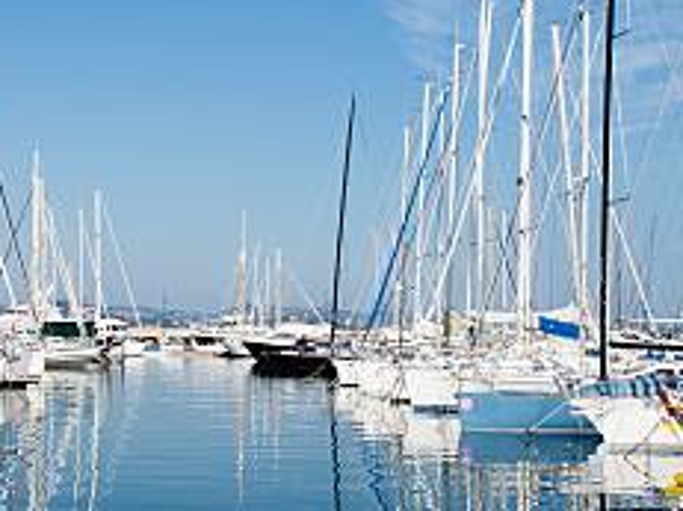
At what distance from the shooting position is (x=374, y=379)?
53.3 meters

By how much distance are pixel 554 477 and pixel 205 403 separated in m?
25.2

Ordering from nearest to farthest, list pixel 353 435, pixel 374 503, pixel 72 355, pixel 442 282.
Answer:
pixel 374 503
pixel 353 435
pixel 442 282
pixel 72 355

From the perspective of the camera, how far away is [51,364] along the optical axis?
2910 inches

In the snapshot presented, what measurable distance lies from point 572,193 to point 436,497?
24.0 metres

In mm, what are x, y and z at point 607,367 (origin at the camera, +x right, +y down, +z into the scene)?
(6953, 2958, 40785)

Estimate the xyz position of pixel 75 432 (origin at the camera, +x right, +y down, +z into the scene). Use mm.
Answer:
(-6140, 4102, 34811)

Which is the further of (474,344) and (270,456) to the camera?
(474,344)

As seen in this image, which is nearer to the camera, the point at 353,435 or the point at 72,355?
the point at 353,435

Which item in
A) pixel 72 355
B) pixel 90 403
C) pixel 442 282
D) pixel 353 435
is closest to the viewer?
pixel 353 435

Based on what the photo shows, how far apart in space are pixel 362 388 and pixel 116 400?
9798 mm

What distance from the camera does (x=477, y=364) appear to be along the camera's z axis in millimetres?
42334

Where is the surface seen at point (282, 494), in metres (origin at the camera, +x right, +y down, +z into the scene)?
(-0.93, 3.73, 23.73)

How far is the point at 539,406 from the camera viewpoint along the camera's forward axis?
37.6 metres

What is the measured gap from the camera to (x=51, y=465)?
26894mm

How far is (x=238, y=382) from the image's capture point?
2726 inches

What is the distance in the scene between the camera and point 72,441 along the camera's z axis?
32.3m

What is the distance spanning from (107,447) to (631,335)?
32835 mm

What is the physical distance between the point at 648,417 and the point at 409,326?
128ft

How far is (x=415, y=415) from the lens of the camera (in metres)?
44.6

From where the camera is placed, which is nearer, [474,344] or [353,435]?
[353,435]

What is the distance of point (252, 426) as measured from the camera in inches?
1547

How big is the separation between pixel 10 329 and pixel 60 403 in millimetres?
20305
